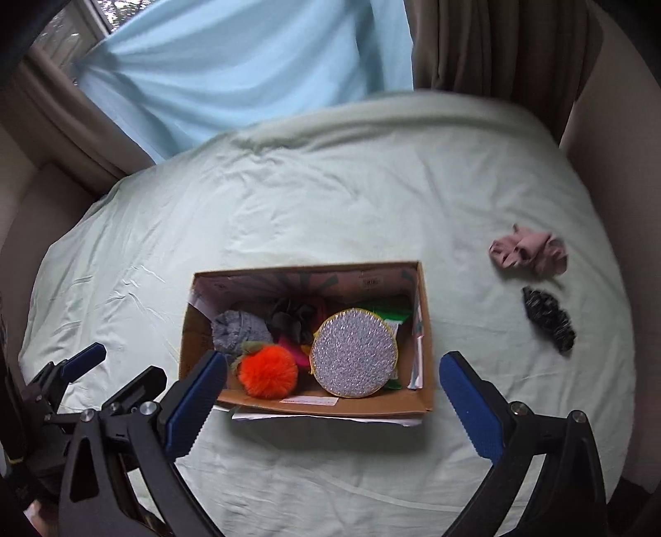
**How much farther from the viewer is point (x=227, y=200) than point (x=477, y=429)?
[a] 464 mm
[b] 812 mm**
a

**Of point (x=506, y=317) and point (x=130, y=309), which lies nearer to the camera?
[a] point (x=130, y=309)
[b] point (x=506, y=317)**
b

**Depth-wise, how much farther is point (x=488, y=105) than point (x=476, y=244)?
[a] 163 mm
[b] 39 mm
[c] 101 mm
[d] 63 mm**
d

